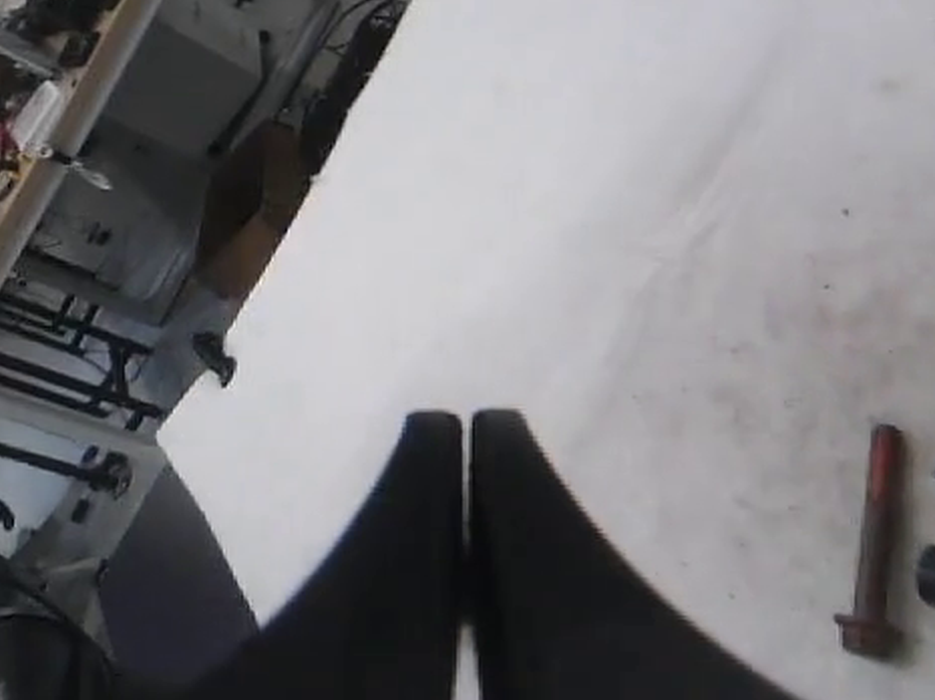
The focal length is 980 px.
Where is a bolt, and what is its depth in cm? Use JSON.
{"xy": [869, 540], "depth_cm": 32.7}
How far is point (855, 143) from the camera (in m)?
0.407
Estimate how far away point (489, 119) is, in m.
0.635
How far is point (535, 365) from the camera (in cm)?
49.9
